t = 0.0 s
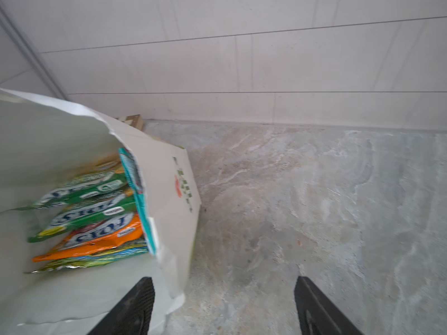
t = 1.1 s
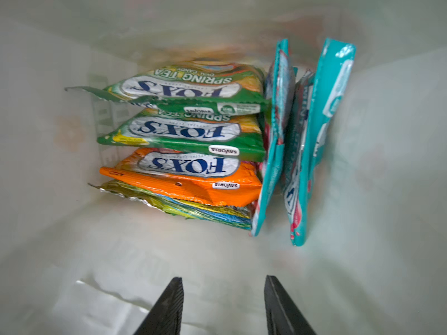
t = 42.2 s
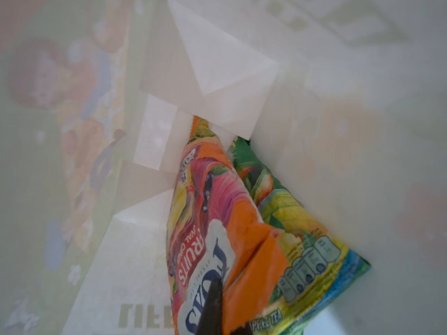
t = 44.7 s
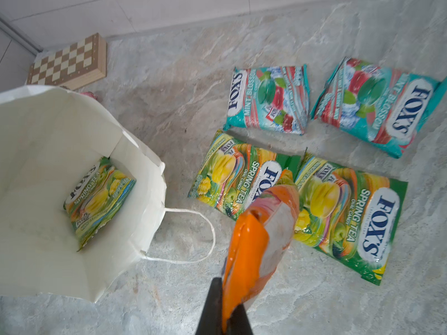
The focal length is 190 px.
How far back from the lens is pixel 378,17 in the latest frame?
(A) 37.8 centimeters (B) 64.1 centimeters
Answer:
A
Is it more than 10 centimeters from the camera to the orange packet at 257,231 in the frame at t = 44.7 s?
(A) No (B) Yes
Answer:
A
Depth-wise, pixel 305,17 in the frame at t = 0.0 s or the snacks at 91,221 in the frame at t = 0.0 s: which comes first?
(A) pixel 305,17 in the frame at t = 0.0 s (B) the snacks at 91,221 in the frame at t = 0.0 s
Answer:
B
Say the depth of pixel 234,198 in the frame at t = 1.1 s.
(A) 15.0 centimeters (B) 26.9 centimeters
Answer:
A
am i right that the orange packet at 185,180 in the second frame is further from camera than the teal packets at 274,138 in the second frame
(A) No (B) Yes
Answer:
B
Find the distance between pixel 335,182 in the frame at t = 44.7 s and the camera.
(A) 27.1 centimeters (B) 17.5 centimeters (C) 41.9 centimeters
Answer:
A
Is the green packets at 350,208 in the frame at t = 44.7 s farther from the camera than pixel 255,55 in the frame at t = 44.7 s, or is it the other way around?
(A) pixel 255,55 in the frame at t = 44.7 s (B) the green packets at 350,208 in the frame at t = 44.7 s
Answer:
A
